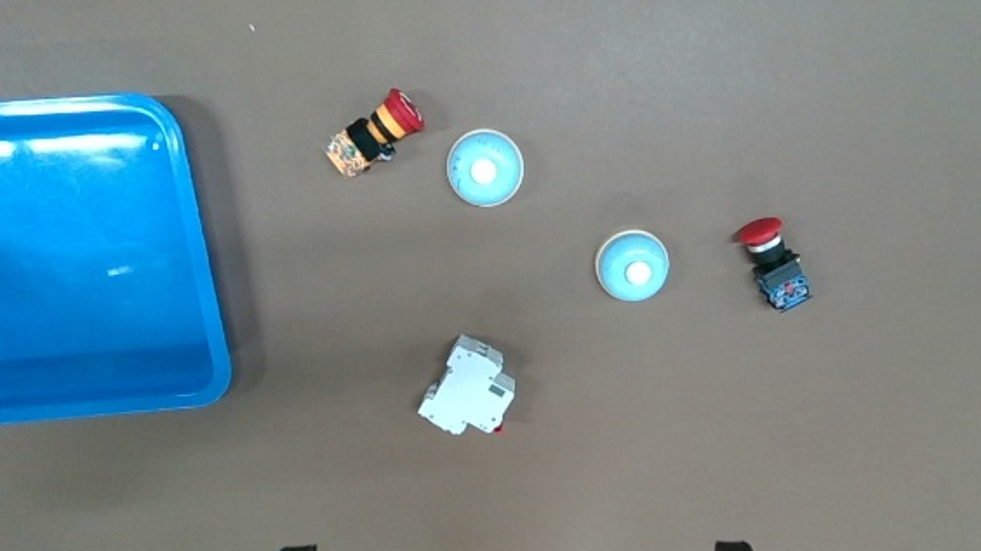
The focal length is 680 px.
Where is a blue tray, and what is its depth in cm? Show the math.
Location: (110, 313)
Opposite edges: (98, 98), (116, 412)
Size in the image = √((116 − 98)² + (412 − 98)²) = 315 px
Actual size ≈ 26.4 cm
Distance = focal length × actual size ÷ size in the image = 680 × 26.4 ÷ 315 = 57.0 cm
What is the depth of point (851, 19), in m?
0.554
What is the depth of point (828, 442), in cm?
65.7
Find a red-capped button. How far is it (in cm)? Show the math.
Location: (762, 230)
Opposite edges: (738, 239), (781, 225)
Size in the image = √((781 − 738)² + (239 − 225)²) = 45 px
Actual size ≈ 3.7 cm
Distance = focal length × actual size ÷ size in the image = 680 × 3.7 ÷ 45 = 55.9 cm
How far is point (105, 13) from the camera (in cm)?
53.0
